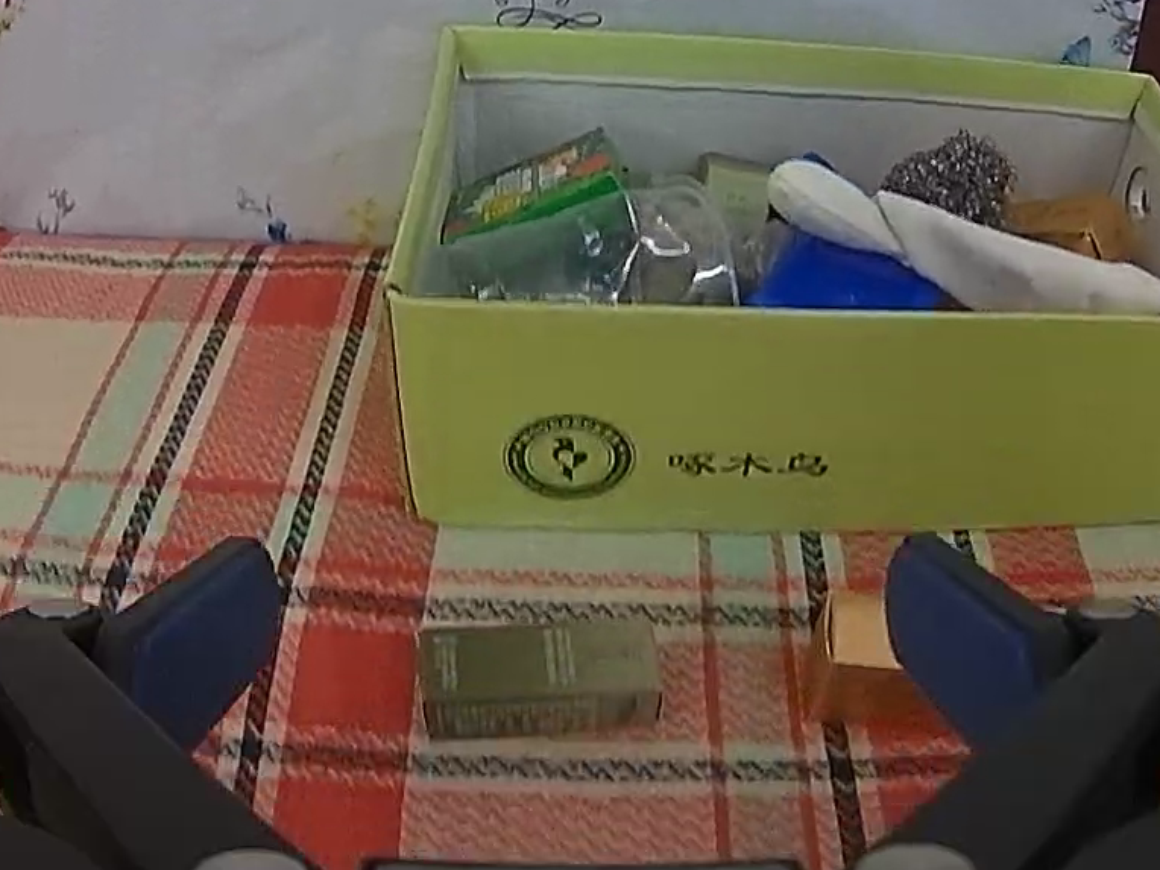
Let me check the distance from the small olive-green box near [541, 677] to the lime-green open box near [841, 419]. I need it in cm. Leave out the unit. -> 10.8
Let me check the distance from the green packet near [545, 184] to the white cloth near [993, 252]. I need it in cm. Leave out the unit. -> 14.7
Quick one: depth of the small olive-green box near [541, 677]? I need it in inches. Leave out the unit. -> 10.6
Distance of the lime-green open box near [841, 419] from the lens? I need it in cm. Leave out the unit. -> 30.5
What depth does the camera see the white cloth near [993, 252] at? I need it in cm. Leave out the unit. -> 32.1
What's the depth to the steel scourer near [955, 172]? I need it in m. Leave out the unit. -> 0.356
